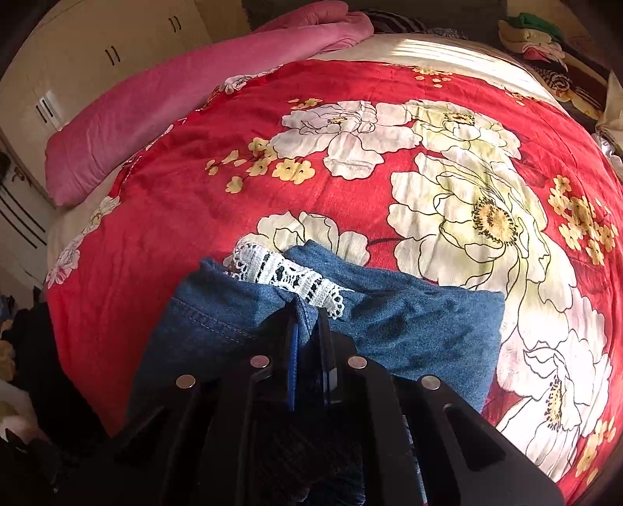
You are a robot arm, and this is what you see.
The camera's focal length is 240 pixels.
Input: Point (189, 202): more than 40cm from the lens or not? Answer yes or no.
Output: no
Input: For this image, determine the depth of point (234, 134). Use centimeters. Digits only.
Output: 26.8
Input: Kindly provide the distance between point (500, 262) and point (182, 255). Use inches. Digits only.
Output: 9.7
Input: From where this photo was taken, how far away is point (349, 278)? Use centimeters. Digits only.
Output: 11.6
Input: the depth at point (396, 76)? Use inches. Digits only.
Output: 12.8
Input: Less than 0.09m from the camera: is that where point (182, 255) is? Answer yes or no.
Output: no
